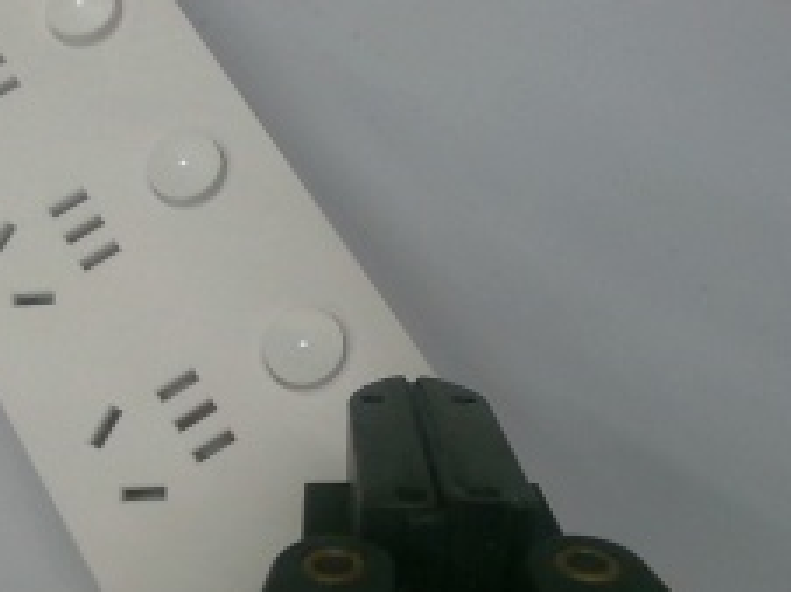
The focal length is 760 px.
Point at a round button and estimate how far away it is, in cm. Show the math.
Position in the image: (306, 334)
Opposite edges: (264, 348), (344, 348)
Apparent size = 344 − 264 = 80 px
Actual size ≈ 1.4 cm
Depth = focal length × actual size ÷ apparent size = 760 × 1.4 ÷ 80 = 13.3 cm
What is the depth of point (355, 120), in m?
0.176
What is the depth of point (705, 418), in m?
0.157
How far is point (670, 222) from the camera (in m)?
0.167
